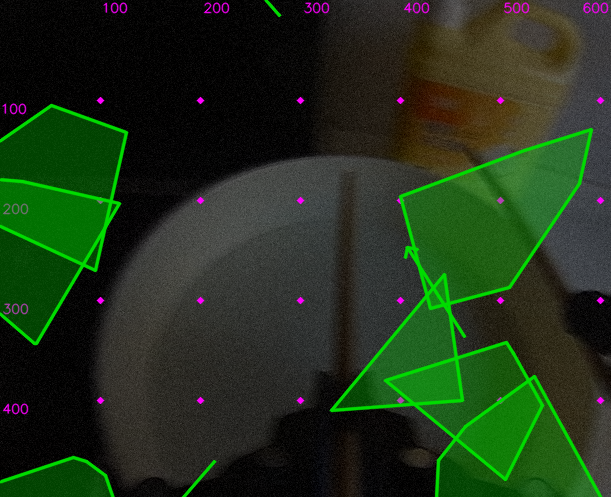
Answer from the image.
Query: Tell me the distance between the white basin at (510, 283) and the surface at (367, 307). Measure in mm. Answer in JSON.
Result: {"result_mm": 110}
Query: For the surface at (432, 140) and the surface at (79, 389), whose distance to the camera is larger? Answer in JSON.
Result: {"result": "surface at (432, 140)"}
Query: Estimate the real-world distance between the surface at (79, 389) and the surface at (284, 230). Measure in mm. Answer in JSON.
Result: {"result_mm": 191}
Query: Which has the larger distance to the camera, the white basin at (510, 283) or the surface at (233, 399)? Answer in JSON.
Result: {"result": "white basin at (510, 283)"}
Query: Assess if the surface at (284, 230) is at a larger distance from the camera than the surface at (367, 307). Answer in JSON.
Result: {"result": true}
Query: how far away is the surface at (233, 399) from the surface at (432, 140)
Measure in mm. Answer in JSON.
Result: {"result_mm": 242}
